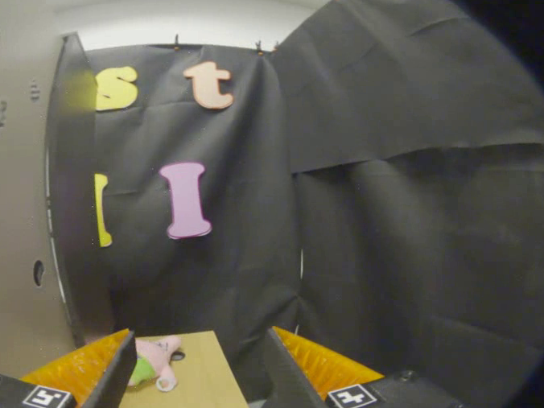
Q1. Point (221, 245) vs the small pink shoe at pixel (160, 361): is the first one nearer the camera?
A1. No

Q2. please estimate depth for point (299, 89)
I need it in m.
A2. 0.911 m

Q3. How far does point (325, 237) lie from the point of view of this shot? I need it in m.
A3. 0.904 m

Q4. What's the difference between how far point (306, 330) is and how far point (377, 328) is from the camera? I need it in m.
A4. 0.302 m

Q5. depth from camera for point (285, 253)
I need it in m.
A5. 1.019 m

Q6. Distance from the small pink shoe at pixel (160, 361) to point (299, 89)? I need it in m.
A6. 1.133 m

